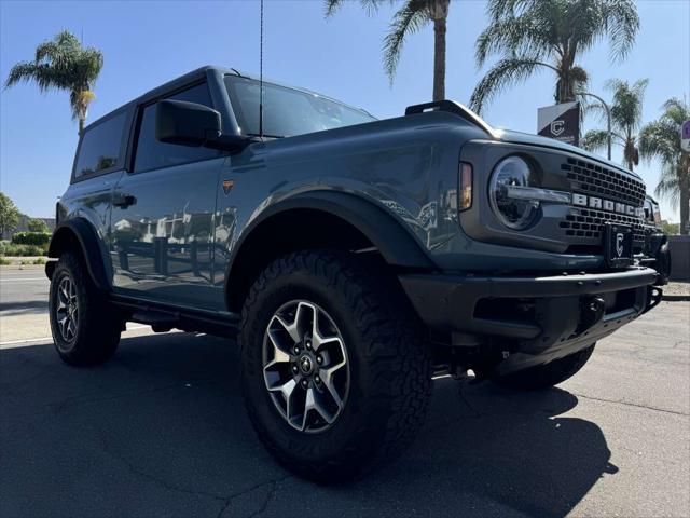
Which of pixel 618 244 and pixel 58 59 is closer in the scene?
pixel 618 244

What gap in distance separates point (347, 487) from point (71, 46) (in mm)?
24647

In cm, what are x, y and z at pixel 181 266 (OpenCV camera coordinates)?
(-99, 4, 326)

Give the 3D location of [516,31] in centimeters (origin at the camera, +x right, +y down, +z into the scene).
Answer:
(490, -647, 1541)

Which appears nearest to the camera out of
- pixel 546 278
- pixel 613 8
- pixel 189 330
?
pixel 546 278

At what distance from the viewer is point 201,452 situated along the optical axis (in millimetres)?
2729

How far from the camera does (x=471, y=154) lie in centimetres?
203

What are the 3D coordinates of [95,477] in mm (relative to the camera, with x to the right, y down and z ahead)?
(-1135, 993, 2459)

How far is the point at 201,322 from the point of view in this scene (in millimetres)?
3211

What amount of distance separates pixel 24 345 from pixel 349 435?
4.78 metres

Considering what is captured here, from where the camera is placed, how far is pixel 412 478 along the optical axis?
2.42 m

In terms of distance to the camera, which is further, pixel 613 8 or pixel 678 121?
pixel 678 121

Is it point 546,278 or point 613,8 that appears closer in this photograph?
point 546,278

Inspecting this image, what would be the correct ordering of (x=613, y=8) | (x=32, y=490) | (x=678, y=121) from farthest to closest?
(x=678, y=121)
(x=613, y=8)
(x=32, y=490)

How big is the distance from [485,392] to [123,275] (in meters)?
2.72

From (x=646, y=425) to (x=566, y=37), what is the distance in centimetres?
1490

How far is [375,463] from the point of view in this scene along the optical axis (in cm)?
215

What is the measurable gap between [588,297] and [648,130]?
33550 millimetres

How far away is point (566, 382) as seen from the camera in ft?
13.6

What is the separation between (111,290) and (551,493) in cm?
329

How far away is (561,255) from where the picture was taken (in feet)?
7.03

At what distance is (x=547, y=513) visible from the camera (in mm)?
2139

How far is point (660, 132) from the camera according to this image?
98.7 feet
